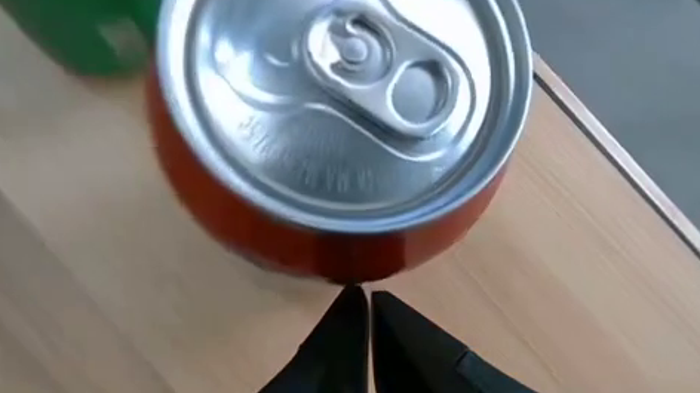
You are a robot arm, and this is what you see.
<question>So is the point at (608, 86) further from the camera than 60 centimeters, would you say?
(a) No
(b) Yes</question>
<answer>(b)</answer>
<question>How far away from the viewer does the point at (372, 68) sit?
(a) 20.6 centimeters
(b) 10.1 centimeters
(c) 2.5 centimeters
(d) 5.0 centimeters</question>
<answer>(b)</answer>
<question>Report the depth difference of the point at (654, 295) with respect to the point at (111, 282).
(a) 7.4 centimeters
(b) 3.7 centimeters</question>
<answer>(b)</answer>
